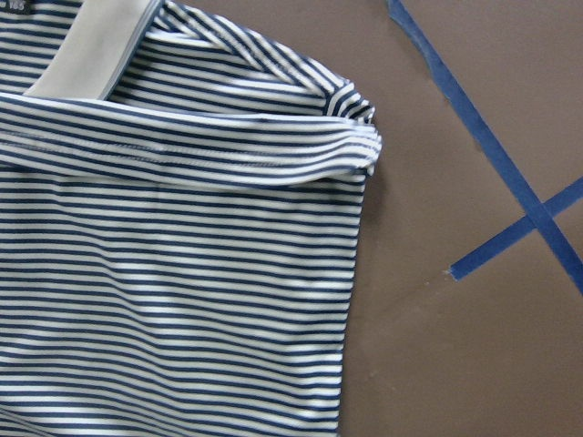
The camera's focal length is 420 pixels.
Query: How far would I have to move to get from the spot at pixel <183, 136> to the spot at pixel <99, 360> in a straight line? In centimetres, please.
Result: 15.2
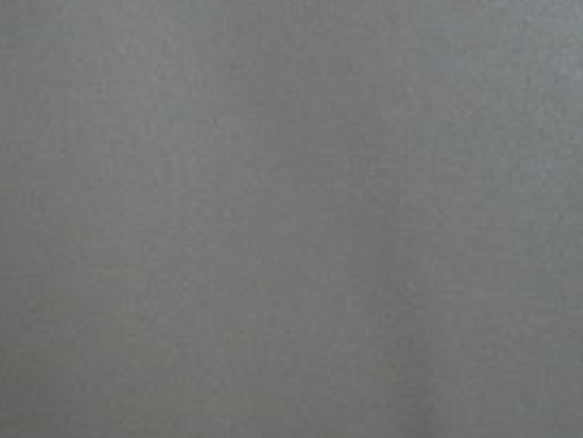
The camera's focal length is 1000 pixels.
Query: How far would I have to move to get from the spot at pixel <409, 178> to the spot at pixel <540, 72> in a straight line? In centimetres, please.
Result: 3.3
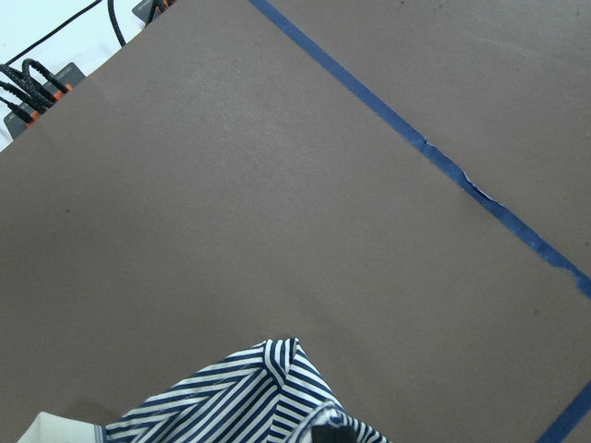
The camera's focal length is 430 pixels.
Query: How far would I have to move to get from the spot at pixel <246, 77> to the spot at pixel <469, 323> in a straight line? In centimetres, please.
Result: 23.3
